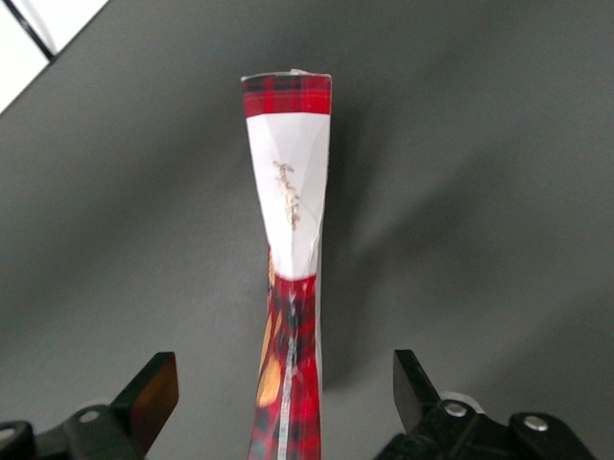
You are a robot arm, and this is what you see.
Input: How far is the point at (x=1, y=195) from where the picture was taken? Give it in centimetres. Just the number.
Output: 28.7
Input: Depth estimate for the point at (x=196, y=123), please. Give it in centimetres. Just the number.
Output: 27.0
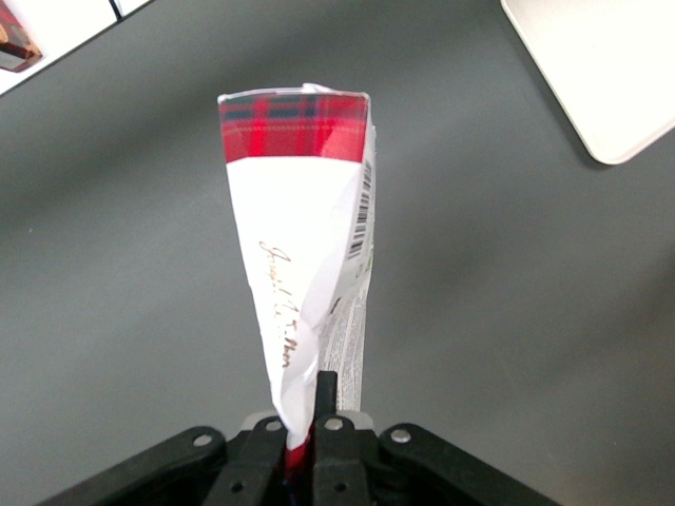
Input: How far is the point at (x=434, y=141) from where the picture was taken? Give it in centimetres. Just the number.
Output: 49.2
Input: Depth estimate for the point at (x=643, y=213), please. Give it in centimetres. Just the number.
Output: 51.9
